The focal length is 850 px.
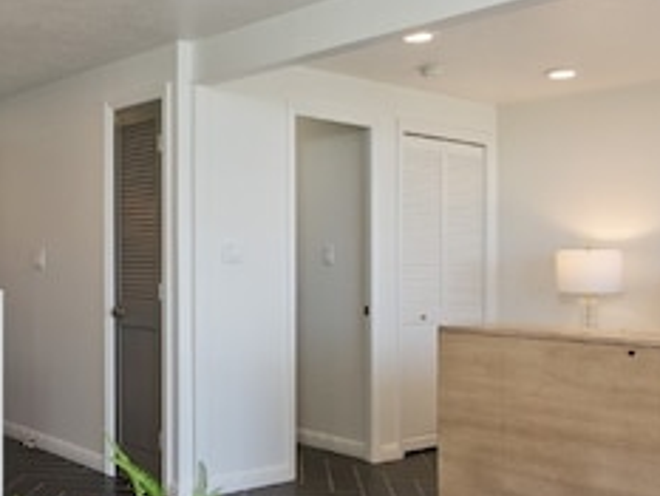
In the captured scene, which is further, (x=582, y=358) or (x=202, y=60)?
(x=202, y=60)

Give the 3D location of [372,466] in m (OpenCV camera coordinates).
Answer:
(0.22, 1.26, 5.00)

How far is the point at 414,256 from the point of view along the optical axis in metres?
5.39

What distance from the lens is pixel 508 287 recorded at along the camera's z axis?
6.03 metres

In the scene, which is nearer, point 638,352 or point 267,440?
point 638,352

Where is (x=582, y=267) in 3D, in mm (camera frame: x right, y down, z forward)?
(1405, 124, 5276)

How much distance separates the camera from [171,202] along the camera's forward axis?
4.15 meters

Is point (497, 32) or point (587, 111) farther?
point (587, 111)

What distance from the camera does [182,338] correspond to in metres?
4.13

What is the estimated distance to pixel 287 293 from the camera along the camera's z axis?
4.61 m

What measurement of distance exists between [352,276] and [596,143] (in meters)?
1.75

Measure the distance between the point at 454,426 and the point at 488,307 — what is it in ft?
9.06

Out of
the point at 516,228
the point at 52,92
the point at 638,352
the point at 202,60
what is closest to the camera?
the point at 638,352

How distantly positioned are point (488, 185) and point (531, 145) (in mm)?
360

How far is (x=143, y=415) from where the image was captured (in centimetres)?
436

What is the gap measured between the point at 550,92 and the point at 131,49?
8.90 feet

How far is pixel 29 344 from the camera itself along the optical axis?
5.14m

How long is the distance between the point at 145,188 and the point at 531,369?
2.17 m

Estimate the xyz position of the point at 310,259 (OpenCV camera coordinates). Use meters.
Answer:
(-0.16, 0.08, 5.52)

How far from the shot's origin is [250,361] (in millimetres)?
4451

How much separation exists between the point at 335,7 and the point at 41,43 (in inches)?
60.9

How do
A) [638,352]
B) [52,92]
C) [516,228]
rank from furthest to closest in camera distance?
1. [516,228]
2. [52,92]
3. [638,352]

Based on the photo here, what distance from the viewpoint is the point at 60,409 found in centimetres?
490
